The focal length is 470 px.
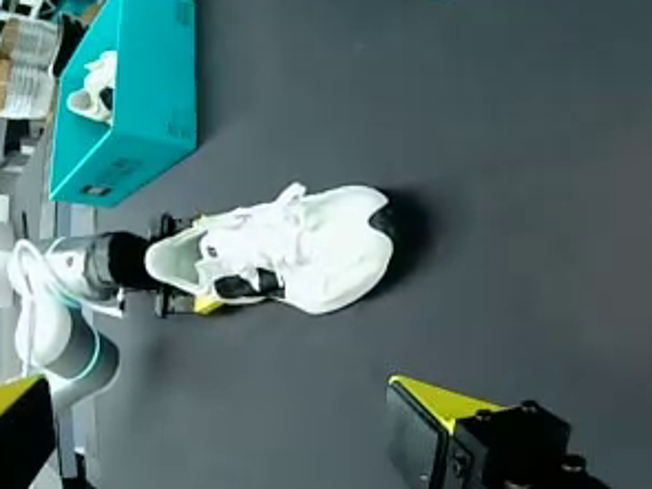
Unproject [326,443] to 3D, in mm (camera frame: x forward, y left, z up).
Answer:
(448, -8, -203)

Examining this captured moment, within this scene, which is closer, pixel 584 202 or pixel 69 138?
pixel 584 202

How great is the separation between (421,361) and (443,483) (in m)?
0.310

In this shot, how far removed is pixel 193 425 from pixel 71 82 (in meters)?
0.759

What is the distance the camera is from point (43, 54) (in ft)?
8.005

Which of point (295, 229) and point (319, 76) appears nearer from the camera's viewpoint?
point (295, 229)

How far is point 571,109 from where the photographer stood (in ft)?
1.000

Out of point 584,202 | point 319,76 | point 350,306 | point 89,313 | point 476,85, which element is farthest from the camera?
point 89,313

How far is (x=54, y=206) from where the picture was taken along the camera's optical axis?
1.335m

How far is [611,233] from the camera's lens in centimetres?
28.3

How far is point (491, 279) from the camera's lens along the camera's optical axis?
13.70 inches

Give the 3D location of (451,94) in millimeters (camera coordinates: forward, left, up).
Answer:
(379, -114, 126)

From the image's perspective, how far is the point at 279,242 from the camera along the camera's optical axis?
40.0cm

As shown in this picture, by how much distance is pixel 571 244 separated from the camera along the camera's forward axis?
304 millimetres

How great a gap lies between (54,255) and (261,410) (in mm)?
362

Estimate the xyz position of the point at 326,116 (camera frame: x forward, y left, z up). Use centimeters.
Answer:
(48.3, -0.3, 13.6)

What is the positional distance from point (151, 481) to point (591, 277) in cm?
74.9

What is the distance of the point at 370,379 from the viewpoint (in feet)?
1.378

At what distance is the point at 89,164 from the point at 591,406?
0.726 metres

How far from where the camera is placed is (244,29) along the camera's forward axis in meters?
0.602

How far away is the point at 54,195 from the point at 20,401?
2.776 ft

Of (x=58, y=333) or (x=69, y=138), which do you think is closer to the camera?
(x=58, y=333)

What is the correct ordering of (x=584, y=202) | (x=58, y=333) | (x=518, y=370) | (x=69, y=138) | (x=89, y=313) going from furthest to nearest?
(x=89, y=313) → (x=69, y=138) → (x=58, y=333) → (x=518, y=370) → (x=584, y=202)
